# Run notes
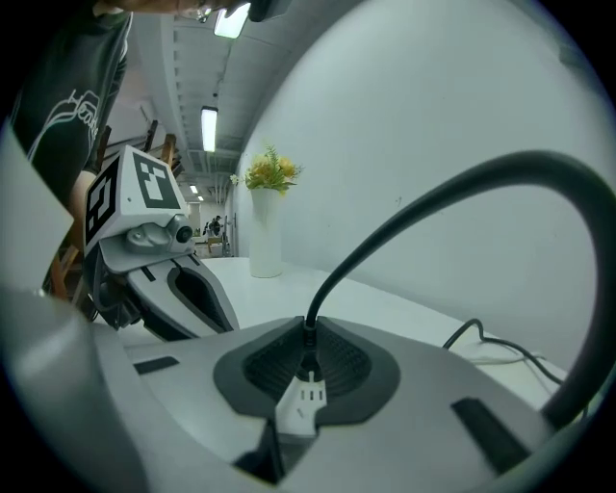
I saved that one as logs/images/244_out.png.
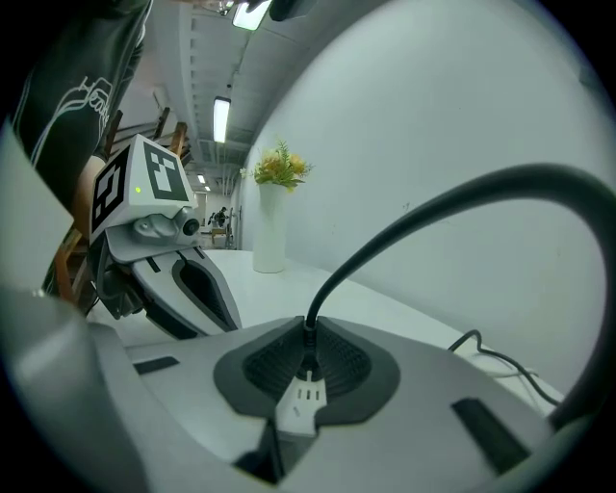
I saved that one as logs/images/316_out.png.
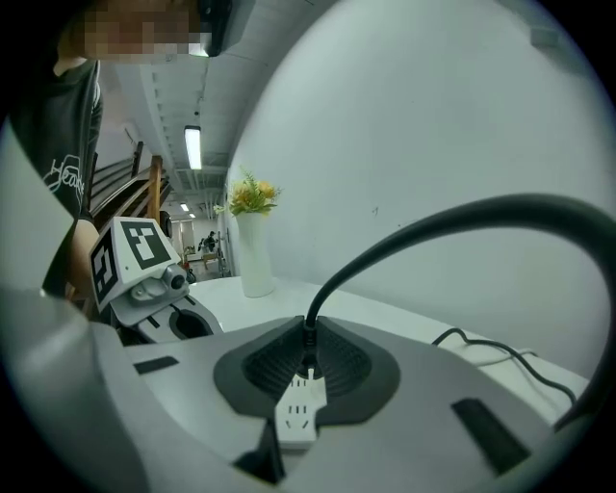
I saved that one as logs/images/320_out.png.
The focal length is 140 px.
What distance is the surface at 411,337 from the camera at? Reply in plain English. Roughly 18.2 cm from the viewpoint.
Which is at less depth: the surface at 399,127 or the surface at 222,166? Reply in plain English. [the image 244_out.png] It looks like the surface at 399,127 is nearer.
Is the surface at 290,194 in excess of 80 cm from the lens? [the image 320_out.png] No.
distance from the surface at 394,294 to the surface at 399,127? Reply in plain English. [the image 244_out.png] I get 40.6 cm.
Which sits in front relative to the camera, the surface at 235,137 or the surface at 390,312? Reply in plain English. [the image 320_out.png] The surface at 390,312 is closest.
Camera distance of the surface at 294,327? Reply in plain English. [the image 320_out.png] Around 9.1 cm.
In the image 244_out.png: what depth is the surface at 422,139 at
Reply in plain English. Estimated at 22.9 cm.
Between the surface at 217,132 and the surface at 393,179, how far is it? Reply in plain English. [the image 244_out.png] Estimated: 313.5 cm.
